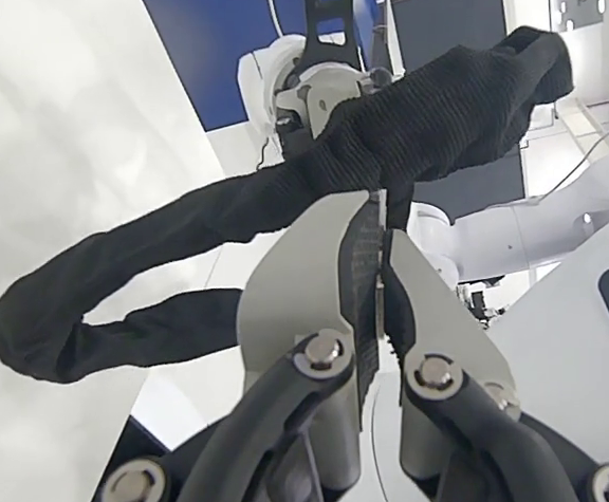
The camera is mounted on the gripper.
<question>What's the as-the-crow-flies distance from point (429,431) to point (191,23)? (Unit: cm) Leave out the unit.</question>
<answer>87.0</answer>
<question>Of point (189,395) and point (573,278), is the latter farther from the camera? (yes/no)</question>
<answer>No.</answer>
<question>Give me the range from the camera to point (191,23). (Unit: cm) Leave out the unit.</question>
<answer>83.1</answer>
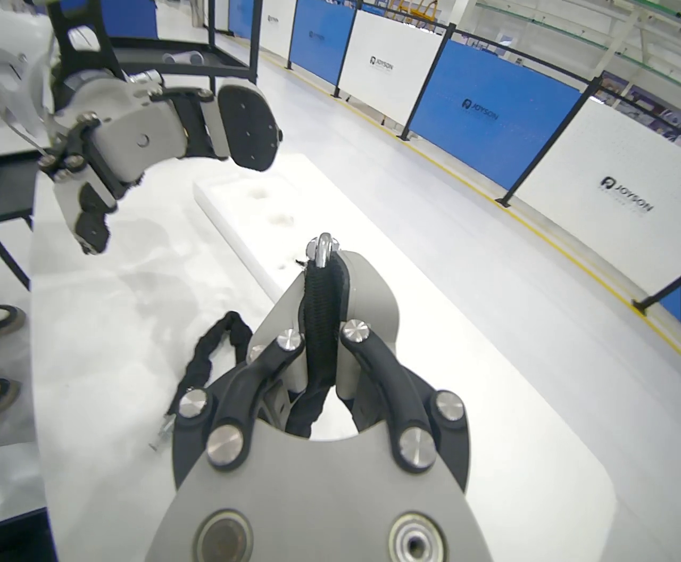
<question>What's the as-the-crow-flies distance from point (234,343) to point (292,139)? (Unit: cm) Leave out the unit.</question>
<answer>233.4</answer>
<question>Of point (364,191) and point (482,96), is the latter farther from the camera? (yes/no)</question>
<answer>Yes.</answer>
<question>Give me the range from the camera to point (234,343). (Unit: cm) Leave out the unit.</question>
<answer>32.5</answer>
